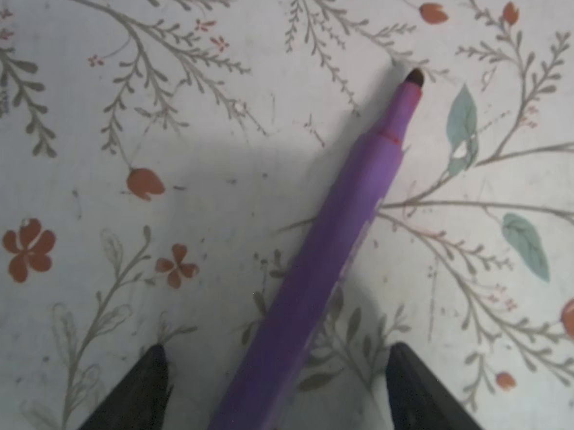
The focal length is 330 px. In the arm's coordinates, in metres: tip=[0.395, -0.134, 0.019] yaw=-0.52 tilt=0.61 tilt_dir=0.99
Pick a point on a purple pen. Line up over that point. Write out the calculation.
Purple pen: pixel (319, 267)
Going straight down, the gripper lands at: (274, 364)
Offset right in the image ≈ 0.012 m
Offset up in the image ≈ 0.027 m
Image right, in the arm's axes = (cos(yaw), sin(yaw)) = (cos(-0.52), sin(-0.52)) = (0.868, -0.497)
Image up, in the arm's axes = (-sin(yaw), cos(yaw)) = (0.497, 0.868)
Move = offset right × image right + offset up × image up = 0.012 × (0.868, -0.497) + 0.027 × (0.497, 0.868) = (0.024, 0.017) m
New position = tip + move = (0.395, -0.134) + (0.024, 0.017) = (0.419, -0.117) m
Length of the move = √(0.024² + 0.017²) = 0.029 m
Lined up before the move (within 0.02 m)? 0.029 ≥ 0.02, so no
